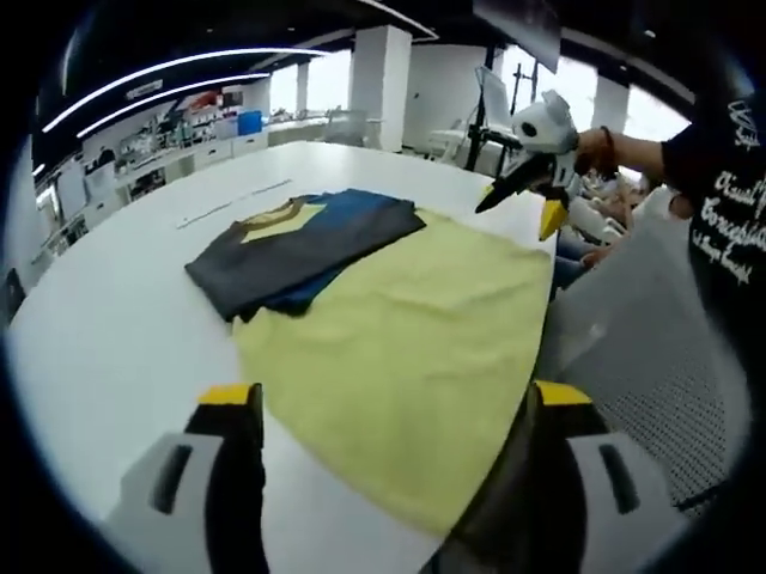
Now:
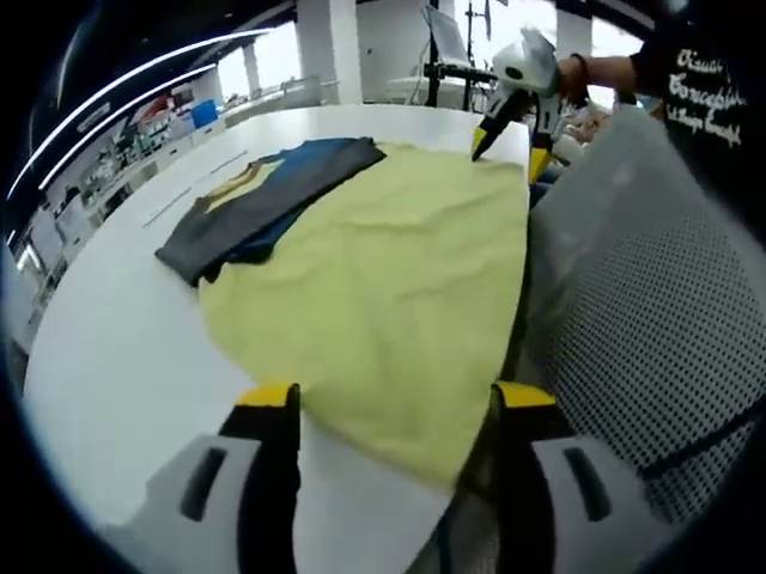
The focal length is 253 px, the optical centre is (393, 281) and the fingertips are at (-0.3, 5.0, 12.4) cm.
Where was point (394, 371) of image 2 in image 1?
[410, 442]
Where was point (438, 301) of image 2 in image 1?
[457, 387]
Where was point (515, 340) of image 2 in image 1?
[515, 425]
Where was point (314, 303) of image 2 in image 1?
[348, 369]
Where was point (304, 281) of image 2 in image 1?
[340, 346]
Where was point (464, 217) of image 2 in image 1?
[491, 307]
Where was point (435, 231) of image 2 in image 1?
[462, 317]
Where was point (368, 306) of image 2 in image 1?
[396, 382]
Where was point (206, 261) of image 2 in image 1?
[243, 300]
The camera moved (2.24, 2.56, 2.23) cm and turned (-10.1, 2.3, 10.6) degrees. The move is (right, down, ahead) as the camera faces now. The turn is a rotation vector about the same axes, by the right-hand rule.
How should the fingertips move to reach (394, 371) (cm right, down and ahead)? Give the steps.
Match in image 1: (410, 442)
Lens distortion: too large to triangulate
Depth by eye ≈ 13.4 cm
Right of the camera ≈ 0.1 cm
Down from the camera ≈ 5.0 cm
From the fingertips = (right, down, depth) - fingertips = (0.1, 5.0, 13.4) - (-0.3, 5.0, 12.4) = (0.4, 0.0, 1.0) cm
Between the fingers? maybe
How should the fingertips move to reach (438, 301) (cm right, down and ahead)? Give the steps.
Match in image 1: (457, 387)
Lens distortion: too large to triangulate
Depth by eye ≈ 16.4 cm
Right of the camera = (x - centre x) * depth / focal length = (438 - 393) * 16.4 / 253 = 2.9 cm
Down from the camera = (y - centre y) * depth / focal length = (301 - 281) * 16.4 / 253 = 1.3 cm
From the fingertips = (right, down, depth) - fingertips = (2.9, 1.3, 16.4) - (-0.3, 5.0, 12.4) = (3.2, -3.7, 4.0) cm
Between the fingers? no
